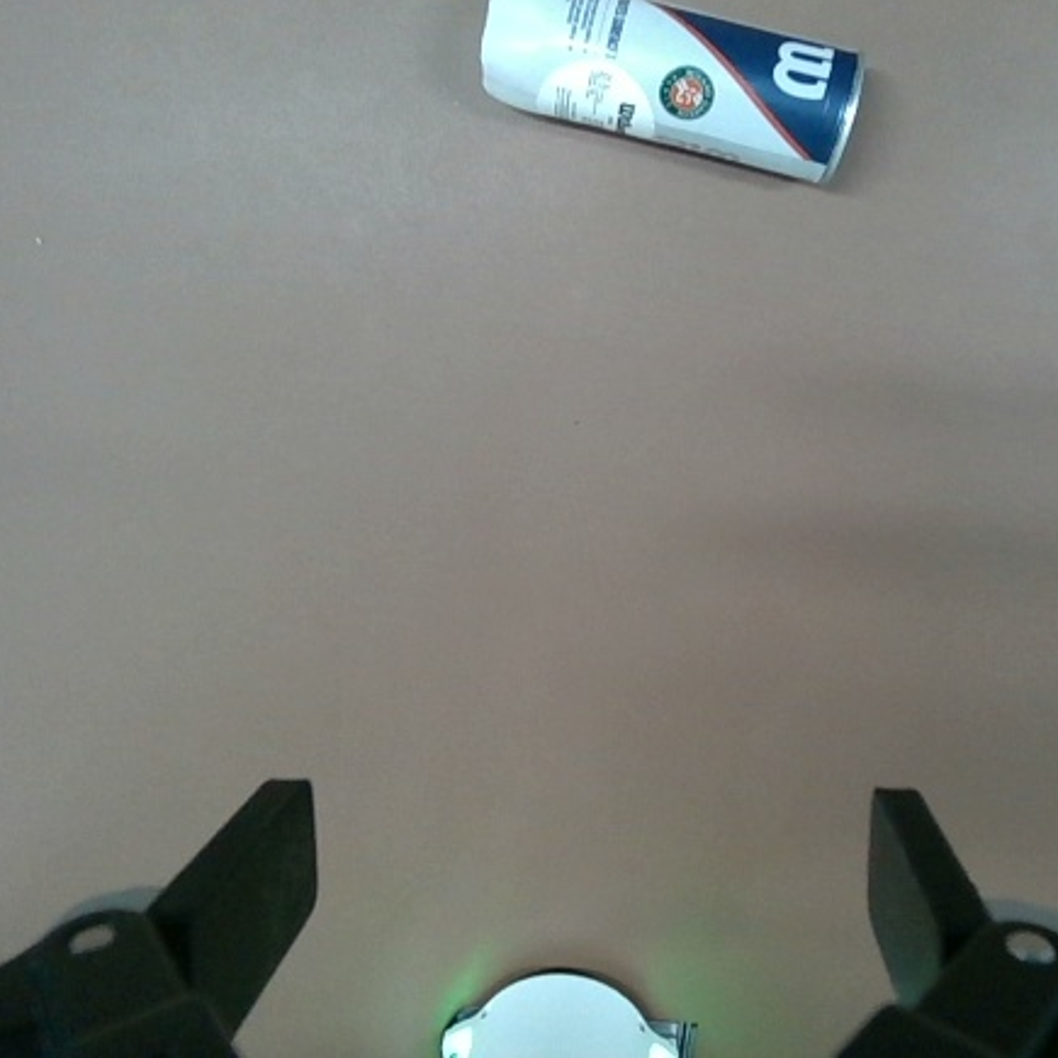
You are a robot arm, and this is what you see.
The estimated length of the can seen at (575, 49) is 20.9 cm.
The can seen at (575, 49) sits 51.7 cm from the camera.
